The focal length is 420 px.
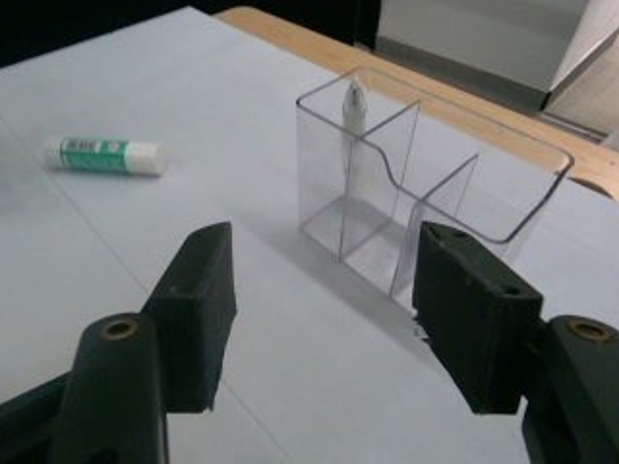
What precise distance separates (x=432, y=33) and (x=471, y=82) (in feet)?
0.807

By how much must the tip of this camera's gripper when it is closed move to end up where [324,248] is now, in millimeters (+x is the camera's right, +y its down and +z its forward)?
(7, 5, 178)

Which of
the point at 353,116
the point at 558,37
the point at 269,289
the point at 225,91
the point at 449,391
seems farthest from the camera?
the point at 558,37

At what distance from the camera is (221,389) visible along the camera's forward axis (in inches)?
8.78

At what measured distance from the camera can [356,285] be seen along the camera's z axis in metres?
0.270

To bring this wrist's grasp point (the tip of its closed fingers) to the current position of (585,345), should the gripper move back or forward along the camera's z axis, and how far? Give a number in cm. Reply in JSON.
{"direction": "back", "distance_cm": 4.9}

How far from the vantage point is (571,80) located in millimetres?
1669

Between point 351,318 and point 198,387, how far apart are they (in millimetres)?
186

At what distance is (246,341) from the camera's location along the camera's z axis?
0.242 m

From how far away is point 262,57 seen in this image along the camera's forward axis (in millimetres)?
485

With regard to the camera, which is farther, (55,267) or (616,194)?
(616,194)

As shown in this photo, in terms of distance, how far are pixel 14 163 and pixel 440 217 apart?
354mm

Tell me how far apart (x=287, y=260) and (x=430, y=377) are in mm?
113

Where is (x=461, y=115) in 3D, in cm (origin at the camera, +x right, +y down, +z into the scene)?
(8.0, -6.2, 22.5)

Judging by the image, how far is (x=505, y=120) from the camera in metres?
0.432

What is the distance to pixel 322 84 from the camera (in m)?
0.445

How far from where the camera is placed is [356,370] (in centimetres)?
23.2

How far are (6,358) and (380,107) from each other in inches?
10.47

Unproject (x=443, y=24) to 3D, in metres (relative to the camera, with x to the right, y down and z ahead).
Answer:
(0.514, -0.798, 1.632)

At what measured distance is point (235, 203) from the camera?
0.319m

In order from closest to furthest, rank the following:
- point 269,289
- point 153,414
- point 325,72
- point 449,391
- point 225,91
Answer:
point 153,414, point 449,391, point 269,289, point 225,91, point 325,72

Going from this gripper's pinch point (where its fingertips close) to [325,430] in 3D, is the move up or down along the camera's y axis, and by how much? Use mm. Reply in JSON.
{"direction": "down", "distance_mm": 93}

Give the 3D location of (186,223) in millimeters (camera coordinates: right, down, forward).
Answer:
(-90, -6, 305)

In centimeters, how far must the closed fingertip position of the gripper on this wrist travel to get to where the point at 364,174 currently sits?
11.0

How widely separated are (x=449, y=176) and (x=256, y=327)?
13.7 cm

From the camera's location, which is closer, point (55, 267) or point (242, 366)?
point (242, 366)

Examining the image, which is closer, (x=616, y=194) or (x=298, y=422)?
(x=298, y=422)
